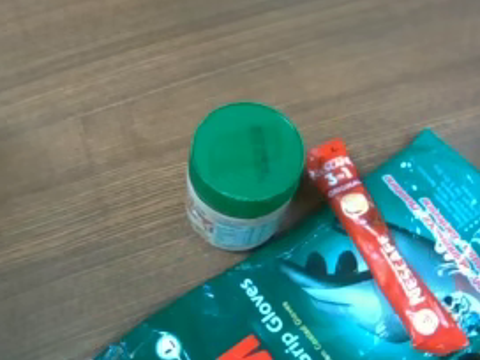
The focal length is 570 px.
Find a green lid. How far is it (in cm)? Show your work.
Location: (244, 159)
Endpoints: (246, 103), (246, 217)
Size in pixels = 217 − 103 = 114 px
True size ≈ 6.8 cm
Depth = focal length × true size / size in pixels = 570 × 6.8 / 114 = 34.0 cm
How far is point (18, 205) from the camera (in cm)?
40.3
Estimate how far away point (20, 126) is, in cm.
43.3
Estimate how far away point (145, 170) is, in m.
0.416
